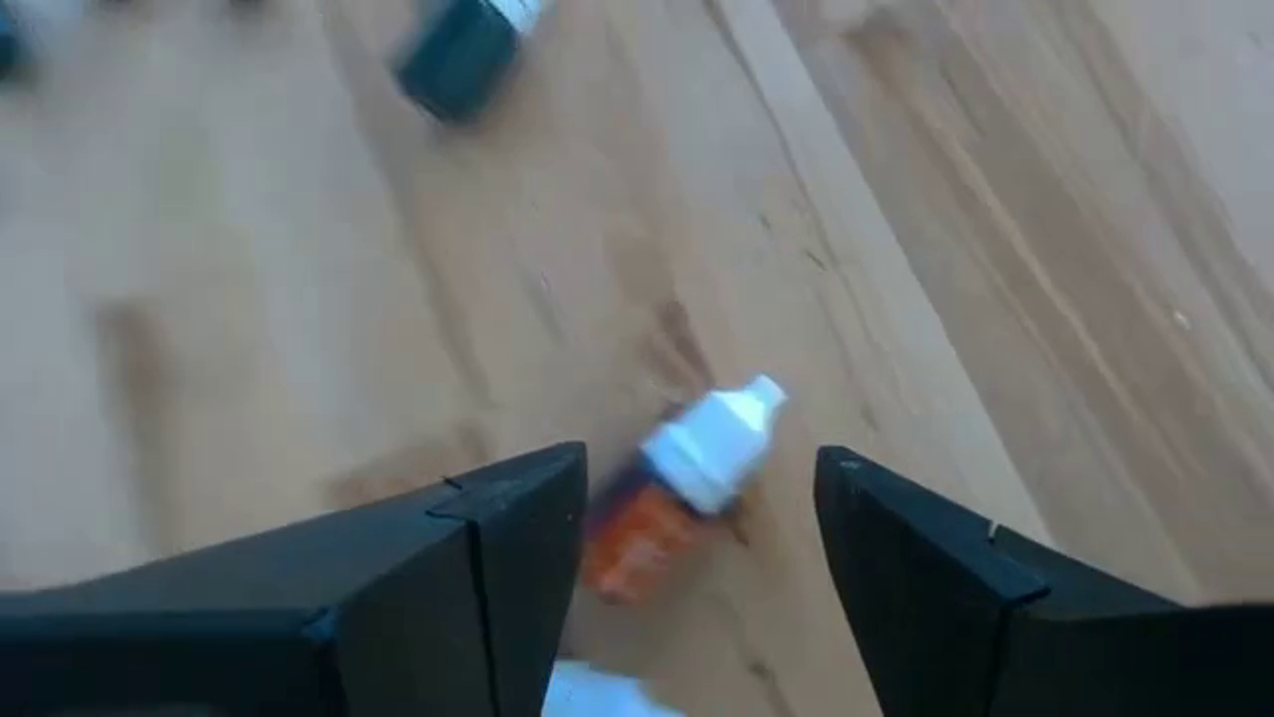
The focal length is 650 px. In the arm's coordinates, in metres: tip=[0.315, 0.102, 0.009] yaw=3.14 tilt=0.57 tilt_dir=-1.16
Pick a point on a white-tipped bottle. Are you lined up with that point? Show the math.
White-tipped bottle: pixel (679, 484)
Going straight down, the gripper lands at: (711, 471)
Error right in the image ≈ -0.005 m
Error up in the image ≈ -0.003 m
Image right, in the arm's axes = (cos(yaw), sin(yaw)) = (cos(3.14), sin(3.14)) = (-1.000, 0.002)
Image up, in the arm's axes = (-sin(yaw), cos(yaw)) = (-0.002, -1.000)
Move = error right · image right + error up · image up = -0.005 · (-1.000, 0.002) + (-0.003) · (-0.002, -1.000) = (0.005, 0.003) m
Goal = tip + move = (0.315, 0.102) + (0.005, 0.003) = (0.320, 0.105) m
Distance to move = √(0.005² + 0.003²) = 0.006 m
Lined up (within 0.02 m)? 0.006 < 0.02, so yes
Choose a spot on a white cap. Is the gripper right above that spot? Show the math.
White cap: pixel (705, 449)
Going straight down, the gripper lands at: (711, 471)
Error right in the image ≈ -0.001 m
Error up in the image ≈ 0.003 m
Image right, in the arm's axes = (cos(yaw), sin(yaw)) = (cos(3.14), sin(3.14)) = (-1.000, 0.002)
Image up, in the arm's axes = (-sin(yaw), cos(yaw)) = (-0.002, -1.000)
Move = error right · image right + error up · image up = -0.001 · (-1.000, 0.002) + 0.003 · (-0.002, -1.000) = (0.001, -0.003) m
Goal = tip + move = (0.315, 0.102) + (0.001, -0.003) = (0.316, 0.099) m
Distance to move = √(0.001² + (-0.003)²) = 0.003 m
Lined up (within 0.02 m)? 0.003 < 0.02, so yes
